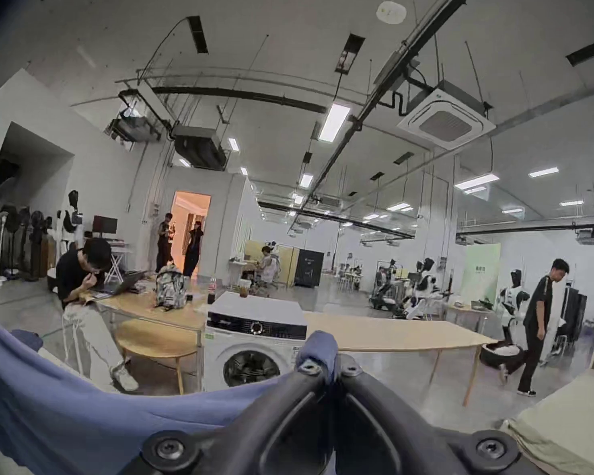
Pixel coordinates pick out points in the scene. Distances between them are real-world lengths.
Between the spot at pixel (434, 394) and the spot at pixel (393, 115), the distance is 19.5 feet.
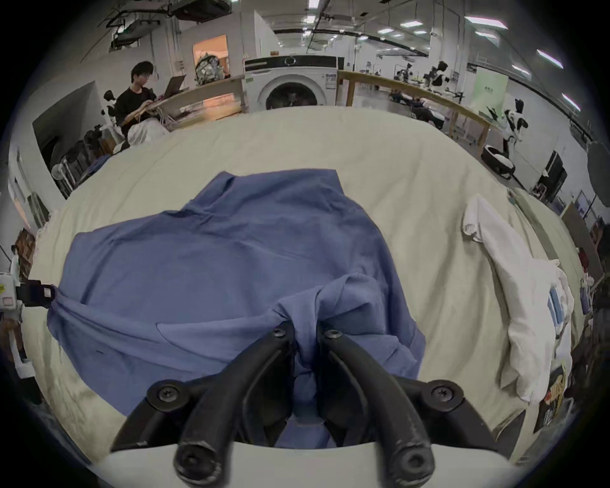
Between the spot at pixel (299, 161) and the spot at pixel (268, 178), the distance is 0.3 feet.
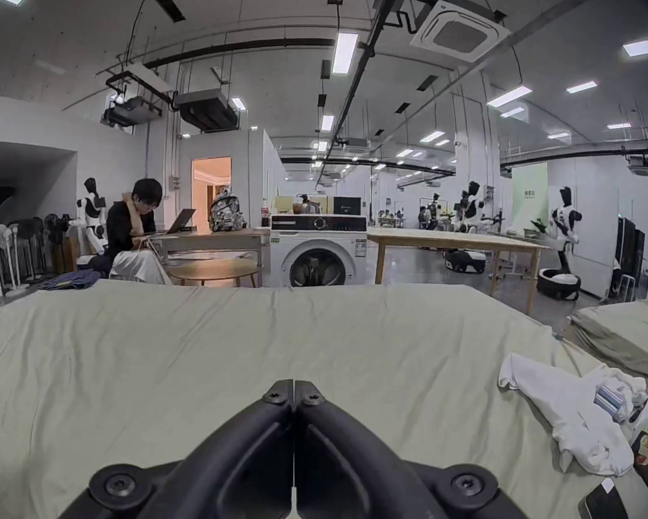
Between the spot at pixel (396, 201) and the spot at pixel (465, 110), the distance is 11.7 feet.
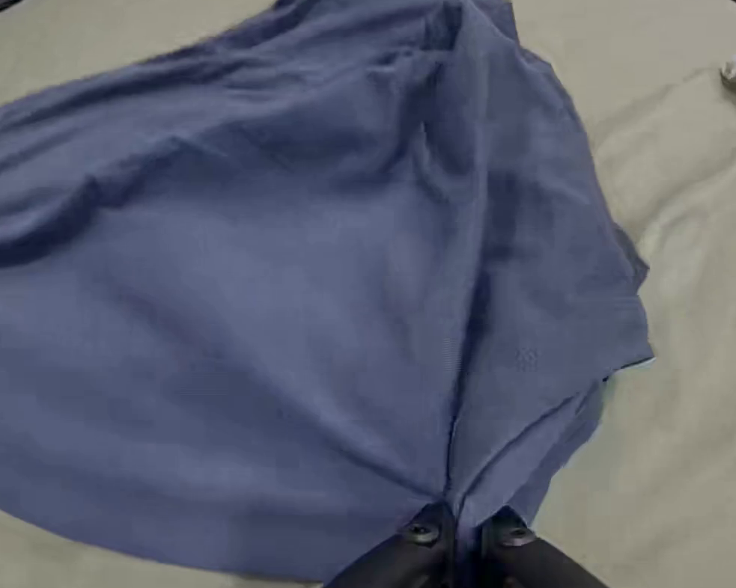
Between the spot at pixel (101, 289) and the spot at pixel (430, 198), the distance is 0.4 feet.
